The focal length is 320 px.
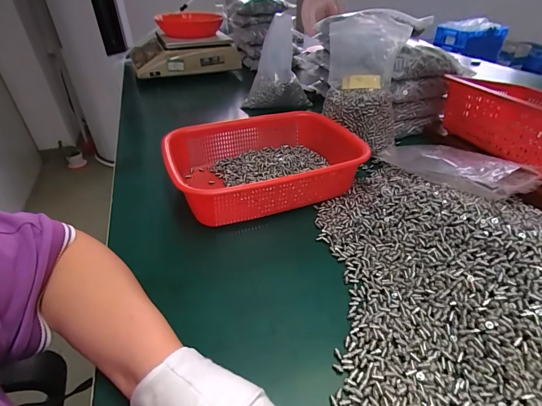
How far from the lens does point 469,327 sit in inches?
11.45

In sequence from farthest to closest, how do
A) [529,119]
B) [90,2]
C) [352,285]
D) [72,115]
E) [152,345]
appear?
[72,115]
[90,2]
[529,119]
[352,285]
[152,345]

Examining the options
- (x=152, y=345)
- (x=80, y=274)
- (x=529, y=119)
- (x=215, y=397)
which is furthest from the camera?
(x=529, y=119)

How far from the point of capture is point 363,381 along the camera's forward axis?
0.266 m

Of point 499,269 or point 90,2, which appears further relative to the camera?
point 90,2

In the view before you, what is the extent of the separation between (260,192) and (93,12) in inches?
60.48

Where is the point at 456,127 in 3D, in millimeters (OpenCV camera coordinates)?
(372, -152, 635)

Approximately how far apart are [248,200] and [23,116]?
1.970m

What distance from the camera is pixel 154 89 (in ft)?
2.980

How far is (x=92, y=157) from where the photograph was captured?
1.998 metres

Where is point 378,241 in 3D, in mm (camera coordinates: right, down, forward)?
(135, 49, 398)

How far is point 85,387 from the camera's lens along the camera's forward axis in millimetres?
401

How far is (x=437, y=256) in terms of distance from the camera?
1.144 feet

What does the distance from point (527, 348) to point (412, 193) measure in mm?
210

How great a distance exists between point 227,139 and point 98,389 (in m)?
0.397

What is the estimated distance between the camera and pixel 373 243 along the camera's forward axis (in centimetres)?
39.8

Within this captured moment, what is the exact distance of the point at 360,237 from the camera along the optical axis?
0.411 metres

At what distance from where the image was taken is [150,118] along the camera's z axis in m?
0.976

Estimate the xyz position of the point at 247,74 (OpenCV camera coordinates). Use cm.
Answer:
(-7.6, -41.0, 100.7)

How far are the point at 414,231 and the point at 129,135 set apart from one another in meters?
0.994

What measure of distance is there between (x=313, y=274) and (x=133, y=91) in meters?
0.884

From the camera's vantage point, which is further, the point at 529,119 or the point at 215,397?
the point at 529,119
